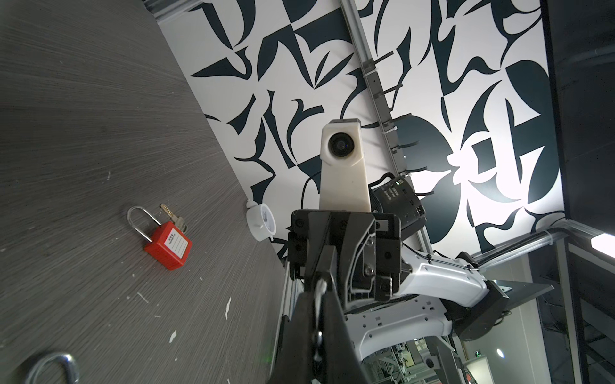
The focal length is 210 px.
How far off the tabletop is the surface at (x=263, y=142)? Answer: 91 mm
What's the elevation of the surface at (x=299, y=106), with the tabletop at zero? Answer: 228 mm
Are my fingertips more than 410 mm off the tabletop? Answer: no
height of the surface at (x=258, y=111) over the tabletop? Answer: 116 mm
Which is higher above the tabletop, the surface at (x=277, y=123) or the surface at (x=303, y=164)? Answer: the surface at (x=303, y=164)
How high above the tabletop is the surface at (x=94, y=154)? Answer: 0 mm
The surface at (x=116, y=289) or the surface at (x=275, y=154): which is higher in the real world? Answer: the surface at (x=275, y=154)
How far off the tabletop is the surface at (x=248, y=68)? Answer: 141 mm
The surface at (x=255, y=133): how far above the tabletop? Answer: 84 mm
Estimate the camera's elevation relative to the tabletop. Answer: 237 mm
